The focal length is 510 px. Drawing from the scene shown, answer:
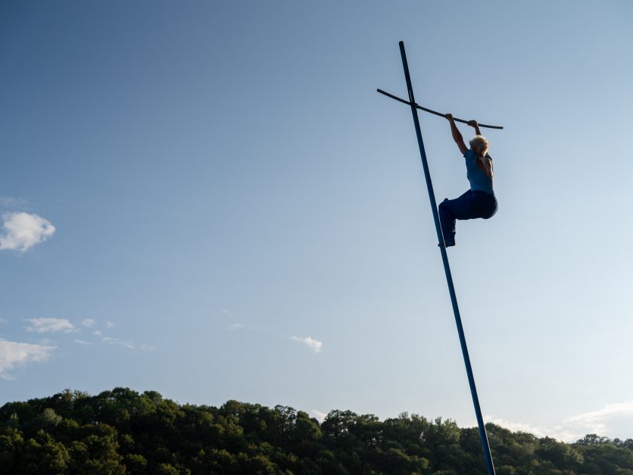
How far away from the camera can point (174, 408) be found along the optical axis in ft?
170

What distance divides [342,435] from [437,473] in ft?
37.7

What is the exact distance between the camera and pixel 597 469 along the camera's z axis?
2360 inches

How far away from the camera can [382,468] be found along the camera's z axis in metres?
51.9

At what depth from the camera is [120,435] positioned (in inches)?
1771

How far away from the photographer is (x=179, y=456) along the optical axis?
4448 cm

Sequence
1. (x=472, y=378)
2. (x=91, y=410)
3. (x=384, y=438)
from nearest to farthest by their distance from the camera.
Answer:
1. (x=472, y=378)
2. (x=91, y=410)
3. (x=384, y=438)

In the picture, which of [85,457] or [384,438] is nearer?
[85,457]

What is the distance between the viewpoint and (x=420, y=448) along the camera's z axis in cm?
5716

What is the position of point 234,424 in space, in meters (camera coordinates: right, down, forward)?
(-8.20, 18.70, 51.56)

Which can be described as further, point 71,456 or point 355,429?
point 355,429

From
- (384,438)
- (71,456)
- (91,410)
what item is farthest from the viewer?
(384,438)

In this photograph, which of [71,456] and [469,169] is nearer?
[469,169]

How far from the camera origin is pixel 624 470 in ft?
198

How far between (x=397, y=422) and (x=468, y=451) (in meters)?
8.81

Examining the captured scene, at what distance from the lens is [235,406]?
56692 millimetres

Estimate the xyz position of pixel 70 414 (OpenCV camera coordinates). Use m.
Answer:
(-22.88, 16.43, 48.23)

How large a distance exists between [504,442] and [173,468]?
4110cm

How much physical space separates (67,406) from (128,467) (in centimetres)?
1406

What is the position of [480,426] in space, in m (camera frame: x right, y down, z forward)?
(1.78, 2.05, 5.54)

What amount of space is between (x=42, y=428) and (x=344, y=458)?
89.7 ft

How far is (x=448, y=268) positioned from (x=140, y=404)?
50891 millimetres

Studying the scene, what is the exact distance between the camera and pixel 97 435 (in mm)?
42785
